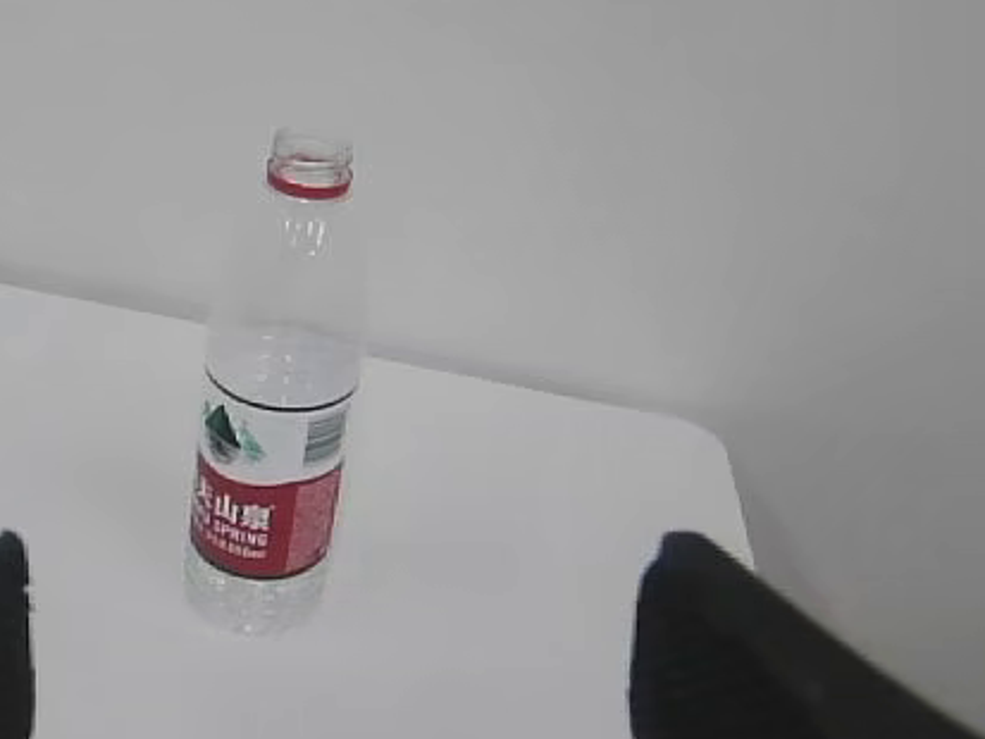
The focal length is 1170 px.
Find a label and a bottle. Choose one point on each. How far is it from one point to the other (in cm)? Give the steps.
Label: at (268, 458), depth ≈ 45.8 cm
Bottle: at (289, 313), depth ≈ 43.6 cm
Gap across the image ≈ 5.8 cm
Depth gap = 45.8 − 43.6 = 2.2 cm
Distance = √(gap across the image² + depth gap²) = √(5.8² + 2.2²) = 6.2 cm
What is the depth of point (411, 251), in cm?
69.1
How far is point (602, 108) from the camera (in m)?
0.626
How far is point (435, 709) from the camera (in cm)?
49.1
